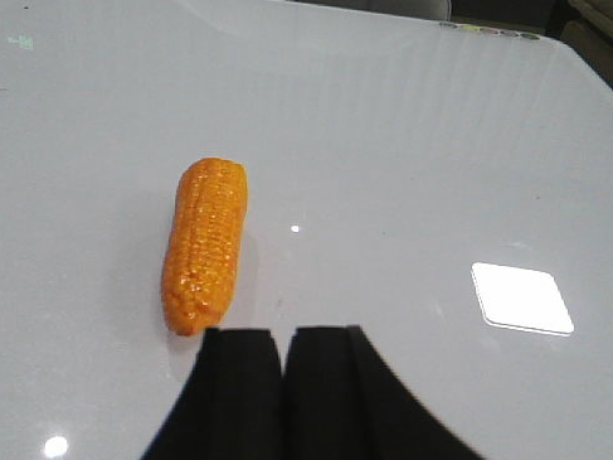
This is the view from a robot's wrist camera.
front-most of pixel (x=93, y=23), pixel (x=263, y=401): pixel (x=263, y=401)
distance between pixel (x=93, y=23) and pixel (x=290, y=439): 68.0 cm
pixel (x=370, y=314)/pixel (x=290, y=439) closer to camera: pixel (x=290, y=439)
lens-to-pixel (x=599, y=344) distance: 36.9 cm
depth to pixel (x=432, y=315): 36.5 cm
lens-to-pixel (x=83, y=313) distance: 32.2 cm
